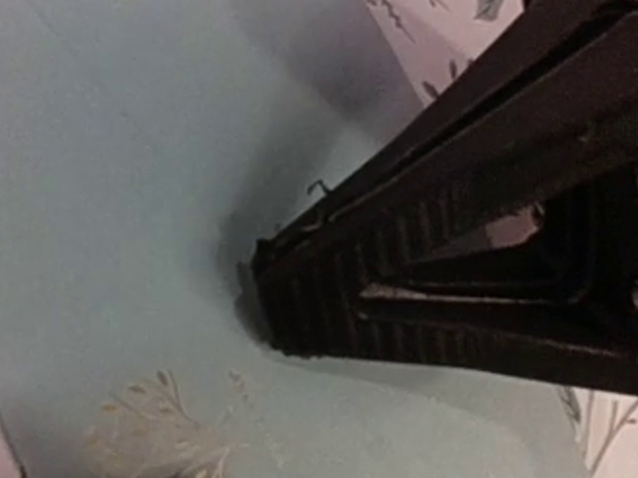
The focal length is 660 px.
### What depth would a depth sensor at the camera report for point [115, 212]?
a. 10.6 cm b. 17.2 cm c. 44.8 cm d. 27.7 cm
a. 10.6 cm

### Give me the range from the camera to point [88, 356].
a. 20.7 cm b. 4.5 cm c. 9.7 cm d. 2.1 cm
c. 9.7 cm

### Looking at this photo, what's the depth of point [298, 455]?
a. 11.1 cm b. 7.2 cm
a. 11.1 cm

